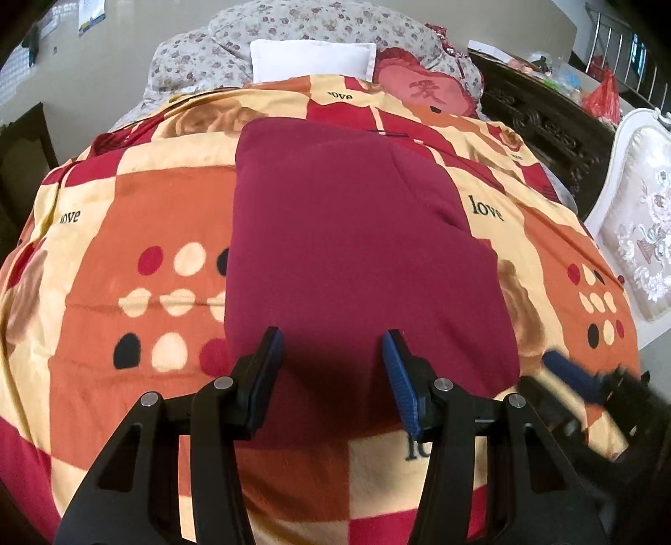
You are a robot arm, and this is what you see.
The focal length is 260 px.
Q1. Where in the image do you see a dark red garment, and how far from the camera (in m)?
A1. (357, 260), 0.146 m

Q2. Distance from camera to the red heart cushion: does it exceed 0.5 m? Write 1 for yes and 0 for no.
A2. 1

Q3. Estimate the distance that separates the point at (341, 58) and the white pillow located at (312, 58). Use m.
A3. 0.093 m.

